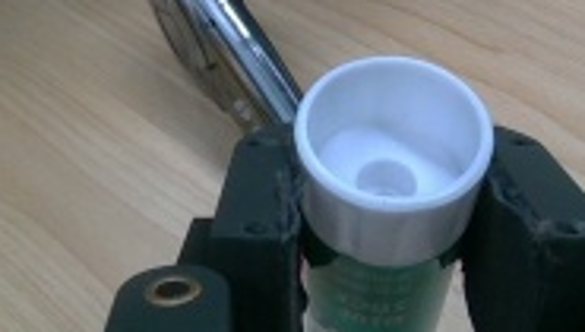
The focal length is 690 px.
Does the upright glue stick seen at 384,282 sit beyond the 0.063 meters mark from the camera? Yes or no?
=> Yes.
How far from the camera would you say the spot at 311,203 is in m? Roughly is fine. Digits only.
=> 0.09
dist the spot at 83,166 to the upright glue stick seen at 384,282 in m? Roughly is fine. Digits only.
=> 0.14
Could you figure out which of the spot at 191,194 and the spot at 305,194 is farther away?
=> spot at 191,194
Report the depth value at the spot at 355,45. [m] Roughly is fine. Digits only.
=> 0.23
